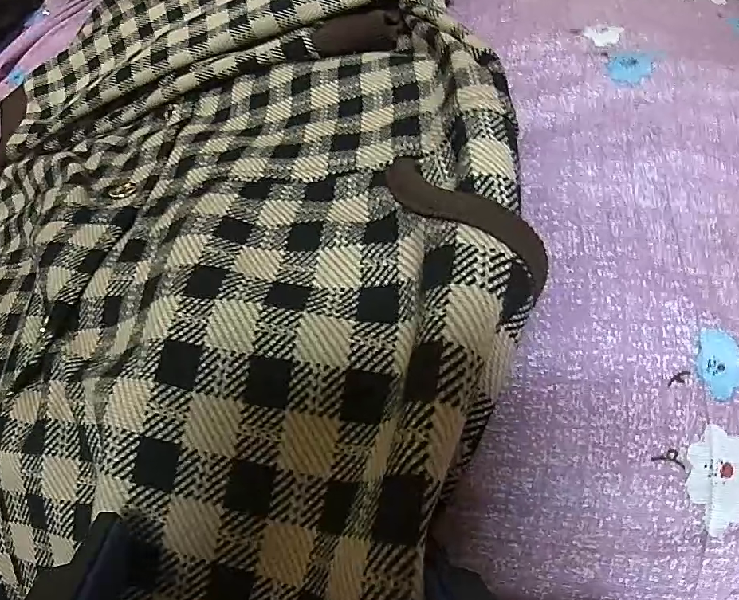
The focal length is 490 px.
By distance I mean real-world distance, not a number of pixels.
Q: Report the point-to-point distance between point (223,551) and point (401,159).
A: ~14.3 cm
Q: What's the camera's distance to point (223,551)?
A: ~10.8 cm
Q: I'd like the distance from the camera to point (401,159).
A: ~17.8 cm
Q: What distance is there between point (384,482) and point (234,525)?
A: ~4.2 cm
